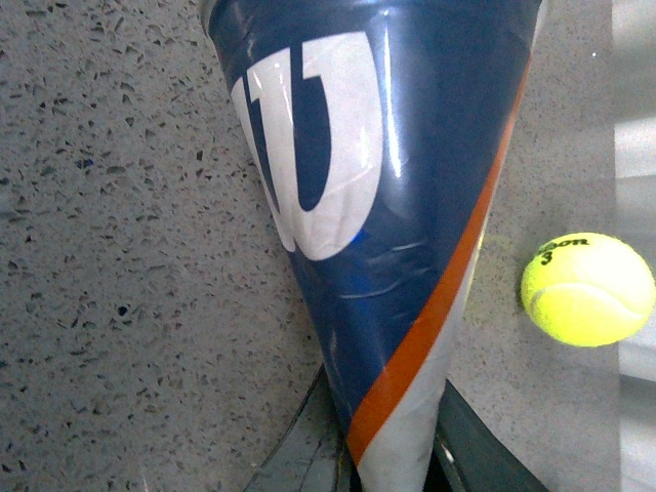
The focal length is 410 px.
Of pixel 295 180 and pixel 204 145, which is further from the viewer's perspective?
pixel 204 145

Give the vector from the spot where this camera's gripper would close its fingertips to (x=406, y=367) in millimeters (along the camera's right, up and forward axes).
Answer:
(4, 5, -40)

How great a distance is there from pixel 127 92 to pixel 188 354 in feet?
0.270

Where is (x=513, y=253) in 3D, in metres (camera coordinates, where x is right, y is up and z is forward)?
(0.117, -0.002, 0.258)

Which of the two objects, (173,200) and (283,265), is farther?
(283,265)

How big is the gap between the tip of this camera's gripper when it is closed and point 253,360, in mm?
59

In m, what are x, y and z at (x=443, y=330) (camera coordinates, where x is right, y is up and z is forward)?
(0.017, -0.012, 0.061)

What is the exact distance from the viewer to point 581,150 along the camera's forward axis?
32.5 centimetres

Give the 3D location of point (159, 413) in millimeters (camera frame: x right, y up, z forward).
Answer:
(-53, -51, 126)

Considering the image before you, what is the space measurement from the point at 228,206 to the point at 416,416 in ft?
0.326

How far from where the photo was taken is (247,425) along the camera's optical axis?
14.4cm

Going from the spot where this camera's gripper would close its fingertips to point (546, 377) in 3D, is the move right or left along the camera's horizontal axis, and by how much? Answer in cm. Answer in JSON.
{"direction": "right", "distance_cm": 14.7}

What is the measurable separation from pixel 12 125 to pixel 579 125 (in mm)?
363

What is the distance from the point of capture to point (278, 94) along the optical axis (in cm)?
6.1

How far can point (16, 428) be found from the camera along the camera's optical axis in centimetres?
10.5

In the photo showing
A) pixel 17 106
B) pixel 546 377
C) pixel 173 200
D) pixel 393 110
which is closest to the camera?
pixel 393 110

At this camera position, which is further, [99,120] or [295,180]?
[99,120]

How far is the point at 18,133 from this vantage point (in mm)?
105

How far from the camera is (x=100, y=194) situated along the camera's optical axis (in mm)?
116

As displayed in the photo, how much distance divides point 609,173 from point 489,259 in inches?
8.30

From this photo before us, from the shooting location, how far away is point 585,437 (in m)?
0.327

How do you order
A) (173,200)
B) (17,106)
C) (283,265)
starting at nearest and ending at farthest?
1. (17,106)
2. (173,200)
3. (283,265)

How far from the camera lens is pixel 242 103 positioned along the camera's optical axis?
0.221ft

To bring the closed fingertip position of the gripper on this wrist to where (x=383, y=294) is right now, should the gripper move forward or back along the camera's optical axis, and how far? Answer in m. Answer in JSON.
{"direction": "back", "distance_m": 0.041}

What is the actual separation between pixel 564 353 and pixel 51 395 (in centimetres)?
32.4

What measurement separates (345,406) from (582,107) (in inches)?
14.20

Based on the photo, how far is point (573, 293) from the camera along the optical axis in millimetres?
229
